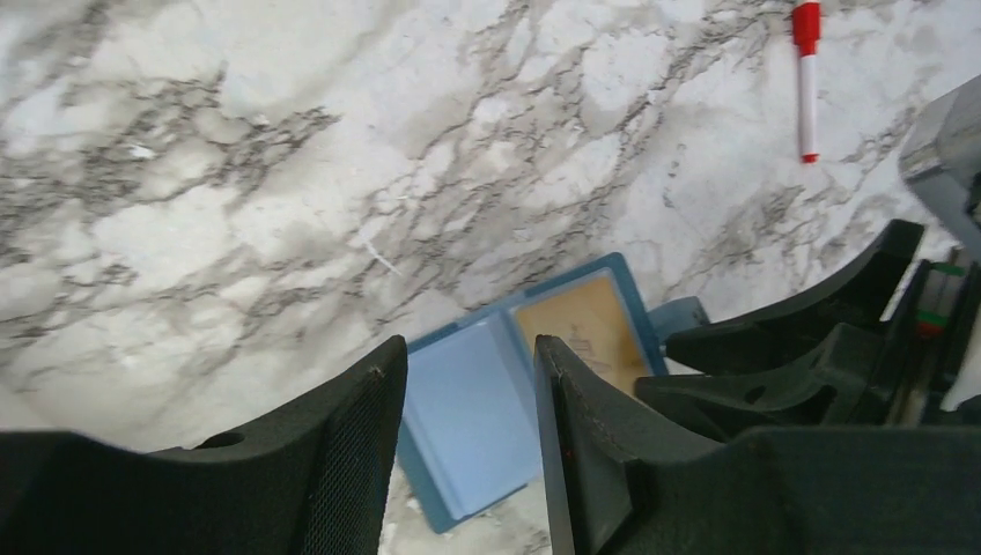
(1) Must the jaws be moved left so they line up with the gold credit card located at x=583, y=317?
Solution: no
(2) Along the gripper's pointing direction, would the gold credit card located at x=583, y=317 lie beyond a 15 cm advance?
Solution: no
